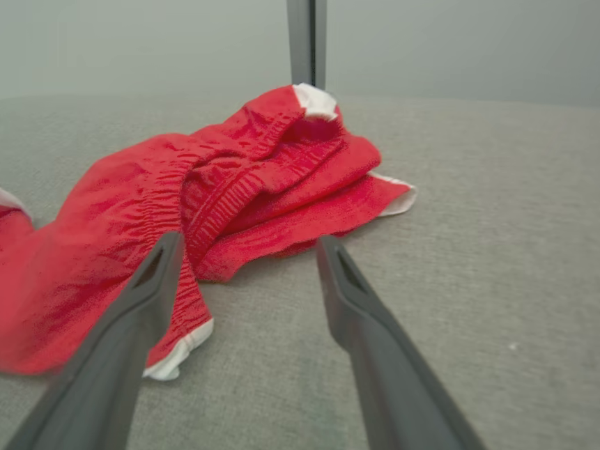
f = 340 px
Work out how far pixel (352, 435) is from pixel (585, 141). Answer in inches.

The distance is about 10.6 in.

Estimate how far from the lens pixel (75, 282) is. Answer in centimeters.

It's about 13.0 cm away.

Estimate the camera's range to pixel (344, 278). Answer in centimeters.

9.0 cm from the camera.

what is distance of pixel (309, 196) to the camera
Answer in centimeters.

19.5 cm.

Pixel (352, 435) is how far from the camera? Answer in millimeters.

130 mm.

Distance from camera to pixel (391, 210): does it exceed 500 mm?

nope

